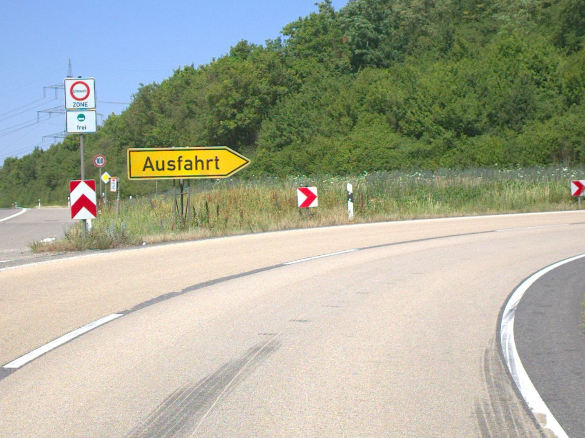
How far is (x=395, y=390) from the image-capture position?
32.2 ft

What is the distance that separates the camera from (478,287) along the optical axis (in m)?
18.0

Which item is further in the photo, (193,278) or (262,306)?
(193,278)

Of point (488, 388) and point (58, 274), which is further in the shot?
point (58, 274)

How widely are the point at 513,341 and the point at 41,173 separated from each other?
53.2 feet

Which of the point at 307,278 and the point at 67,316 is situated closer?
the point at 67,316

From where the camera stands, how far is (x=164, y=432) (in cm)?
815

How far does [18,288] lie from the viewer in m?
17.2

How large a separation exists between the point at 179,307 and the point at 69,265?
20.9ft

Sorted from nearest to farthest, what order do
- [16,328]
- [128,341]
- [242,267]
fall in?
[128,341], [16,328], [242,267]

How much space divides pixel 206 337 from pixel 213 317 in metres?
1.48

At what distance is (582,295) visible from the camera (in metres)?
17.4

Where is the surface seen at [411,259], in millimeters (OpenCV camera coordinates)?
(1907, 653, 22414)

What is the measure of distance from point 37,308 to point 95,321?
1.55m

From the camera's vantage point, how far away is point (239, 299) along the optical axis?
16.0m

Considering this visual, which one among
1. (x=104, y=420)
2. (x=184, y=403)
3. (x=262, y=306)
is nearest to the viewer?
(x=104, y=420)

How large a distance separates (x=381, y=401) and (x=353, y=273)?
1040 centimetres

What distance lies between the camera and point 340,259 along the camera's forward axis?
21.9 metres

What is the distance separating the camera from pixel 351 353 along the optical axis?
11781 millimetres

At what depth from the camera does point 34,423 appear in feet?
27.3

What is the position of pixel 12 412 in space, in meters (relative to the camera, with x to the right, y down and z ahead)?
(-1.74, 1.20, 8.71)

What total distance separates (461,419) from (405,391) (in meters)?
1.07

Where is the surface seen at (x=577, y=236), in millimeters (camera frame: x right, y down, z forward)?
(5977, 359, 29436)
